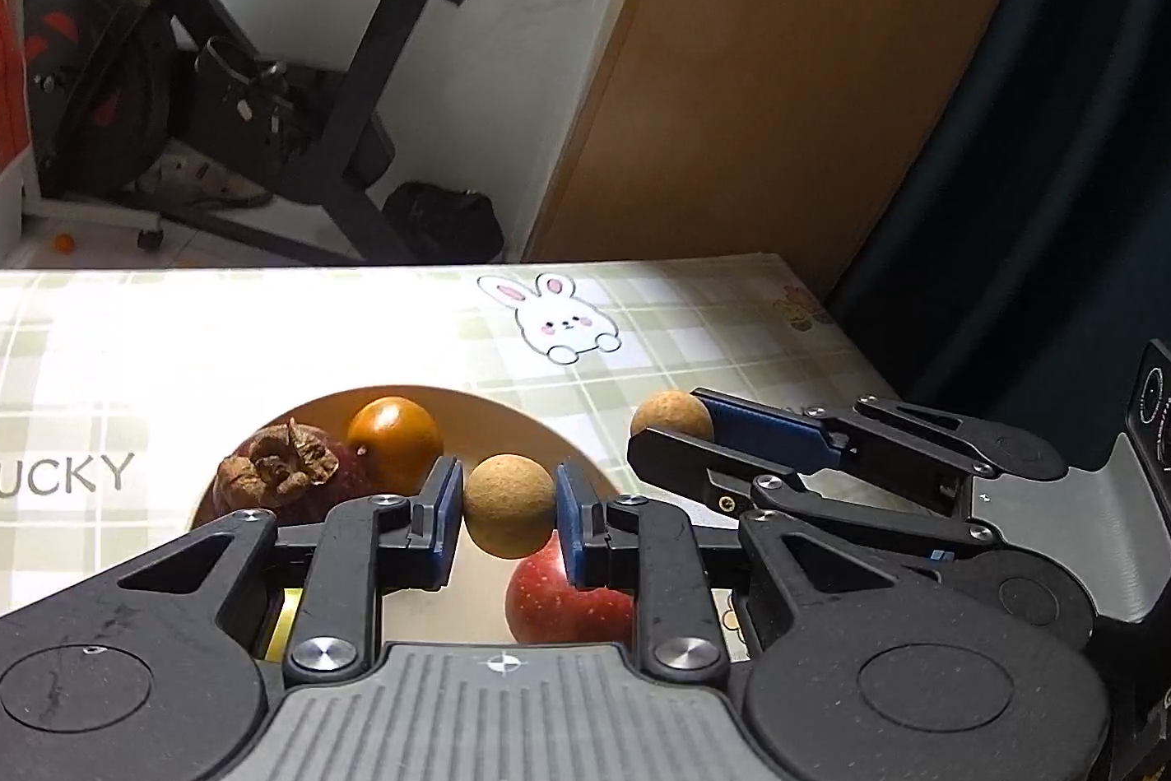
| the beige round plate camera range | 29.2 cm |
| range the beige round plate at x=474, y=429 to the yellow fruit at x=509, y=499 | 15.0 cm |
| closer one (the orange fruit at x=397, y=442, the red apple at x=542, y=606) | The red apple |
